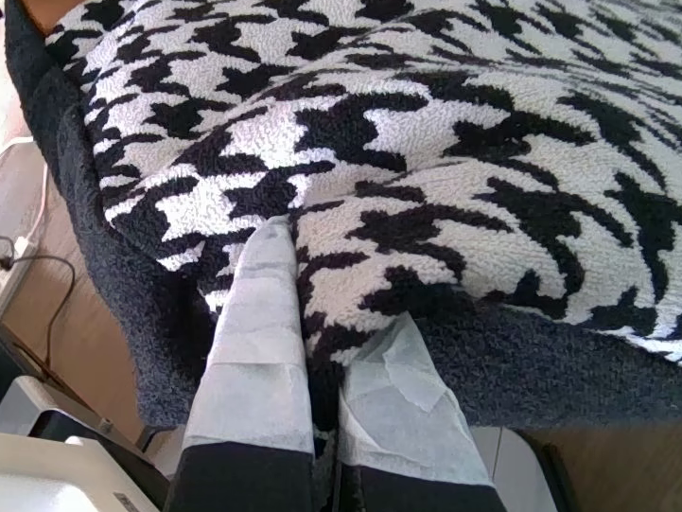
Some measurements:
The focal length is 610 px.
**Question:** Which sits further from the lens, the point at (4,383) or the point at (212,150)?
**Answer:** The point at (4,383).

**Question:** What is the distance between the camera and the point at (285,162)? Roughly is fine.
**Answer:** 0.15 m.

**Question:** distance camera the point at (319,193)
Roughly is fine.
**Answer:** 0.15 m.

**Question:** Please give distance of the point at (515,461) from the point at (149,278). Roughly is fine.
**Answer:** 0.41 m.

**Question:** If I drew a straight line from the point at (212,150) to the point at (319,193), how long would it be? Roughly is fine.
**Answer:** 0.03 m.

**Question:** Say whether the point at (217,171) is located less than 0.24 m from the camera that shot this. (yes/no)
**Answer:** Yes.

